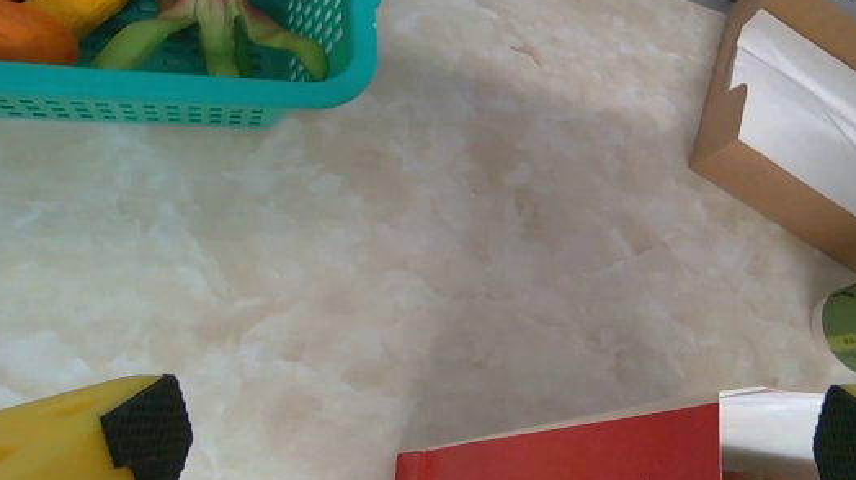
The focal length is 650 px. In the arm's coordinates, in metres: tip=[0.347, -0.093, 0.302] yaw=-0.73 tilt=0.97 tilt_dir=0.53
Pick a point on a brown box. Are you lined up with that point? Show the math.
Brown box: at (721, 157)
Going straight down, the gripper lands at: (266, 462)
Error right in the picture ≈ 0.298 m
Error up in the picture ≈ 0.223 m
Picture right, in the arm's axes = (cos(yaw), sin(yaw)) = (cos(-0.73), sin(-0.73)) = (0.745, -0.667)
Picture up, in the arm's axes = (-sin(yaw), cos(yaw)) = (0.667, 0.745)
Move = error right × picture right + error up × picture up = 0.298 × (0.745, -0.667) + 0.223 × (0.667, 0.745) = (0.371, -0.033) m
Target = tip + move = (0.347, -0.093) + (0.371, -0.033) = (0.718, -0.126) m
Length of the move = √(0.371² + (-0.033)²) = 0.372 m
Lined up (within 0.02 m)? 0.372 ≥ 0.02, so no
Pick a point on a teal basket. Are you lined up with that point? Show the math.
Teal basket: at (172, 90)
Going straight down, the gripper lands at: (266, 462)
Error right in the picture ≈ -0.073 m
Error up in the picture ≈ 0.144 m
Picture right, in the arm's axes = (cos(yaw), sin(yaw)) = (cos(-0.73), sin(-0.73)) = (0.745, -0.667)
Picture up, in the arm's axes = (-sin(yaw), cos(yaw)) = (0.667, 0.745)
Move = error right × picture right + error up × picture up = -0.073 × (0.745, -0.667) + 0.144 × (0.667, 0.745) = (0.042, 0.156) m
Target = tip + move = (0.347, -0.093) + (0.042, 0.156) = (0.389, 0.063) m
Length of the move = √(0.042² + 0.156²) = 0.162 m
Lined up (within 0.02 m)? 0.162 ≥ 0.02, so no
